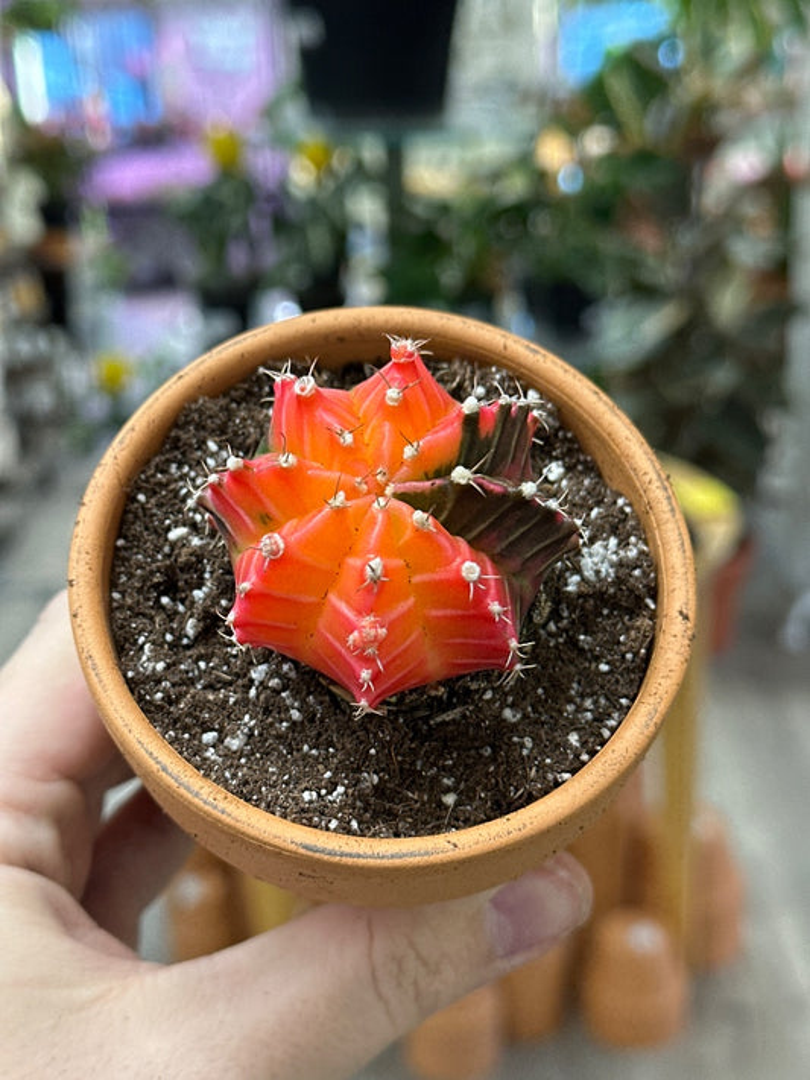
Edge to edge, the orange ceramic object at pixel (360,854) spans 4 in.
